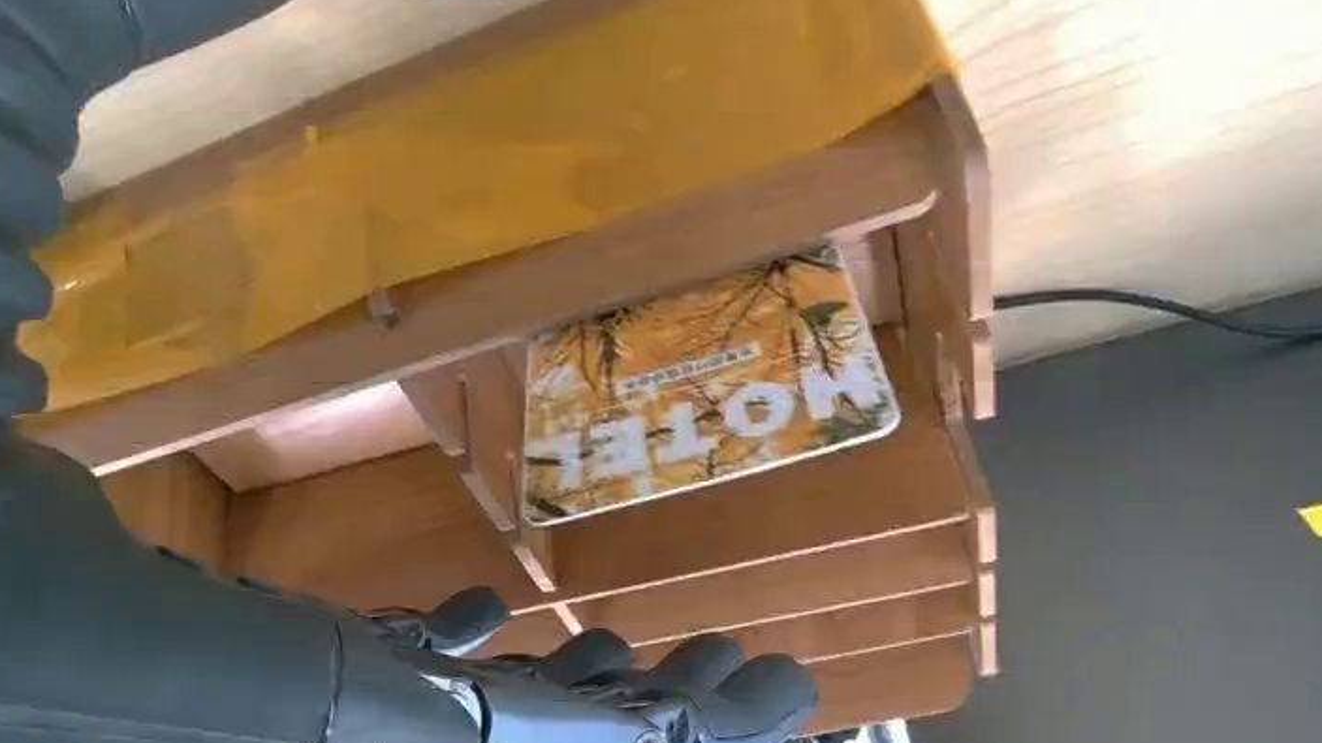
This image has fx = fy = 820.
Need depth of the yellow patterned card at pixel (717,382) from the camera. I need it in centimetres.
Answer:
12.3 centimetres.
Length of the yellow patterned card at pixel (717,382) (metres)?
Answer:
0.054 metres.
